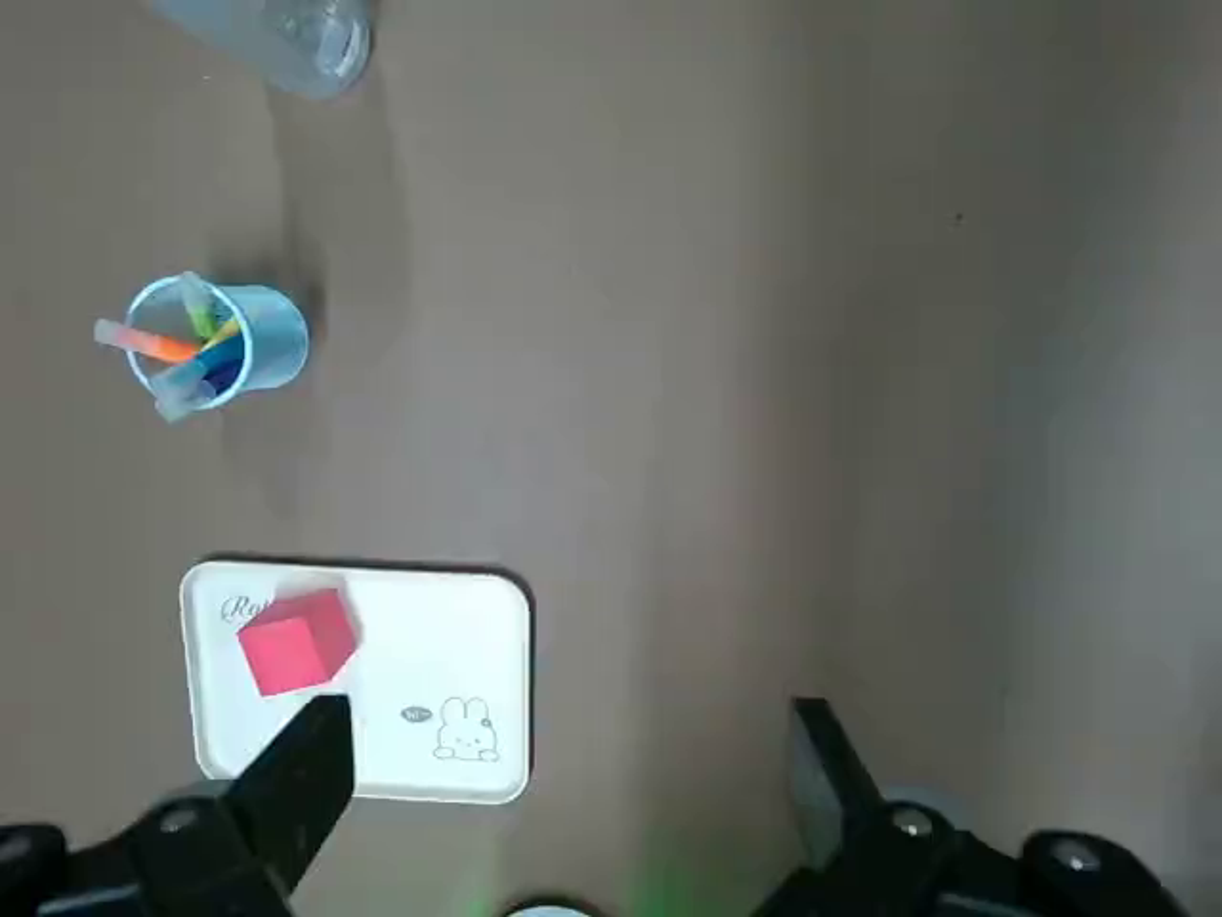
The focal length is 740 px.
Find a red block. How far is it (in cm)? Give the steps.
Pixel: (298, 640)
Opposite edges: (285, 599), (311, 685)
Span in the image = √((311 − 285)² + (685 − 599)²) = 90 px
Real span ≈ 7.8 cm
Distance = focal length × real span / span in the image = 740 × 7.8 / 90 = 64.1 cm
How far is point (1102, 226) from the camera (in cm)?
55.9
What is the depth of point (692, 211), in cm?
56.9
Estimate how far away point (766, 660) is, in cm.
64.3
